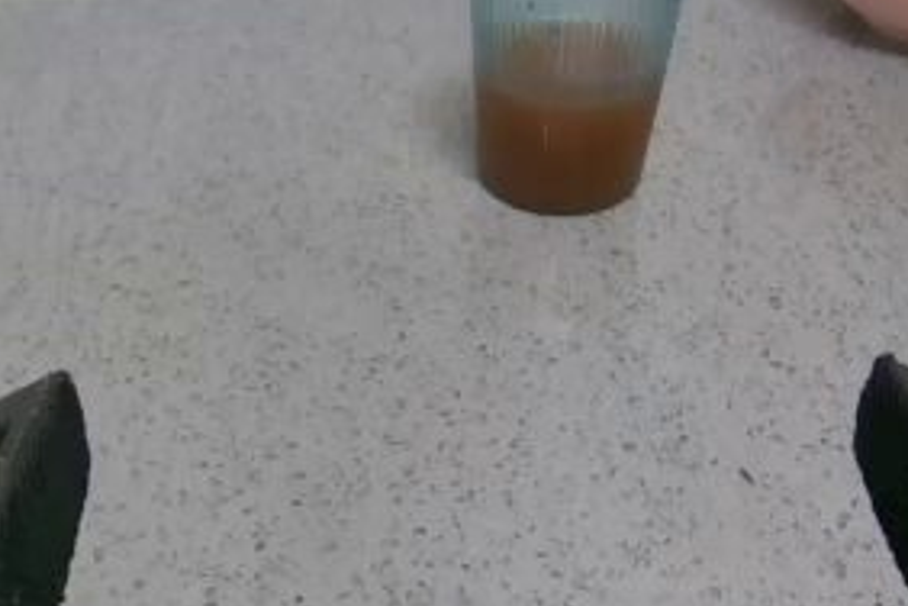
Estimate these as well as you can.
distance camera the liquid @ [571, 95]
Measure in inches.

around 15.3 in

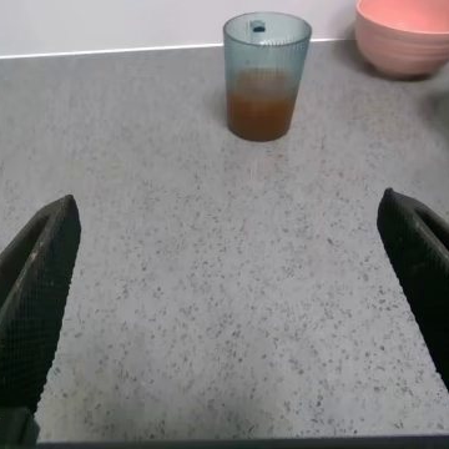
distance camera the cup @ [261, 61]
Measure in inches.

around 14.6 in

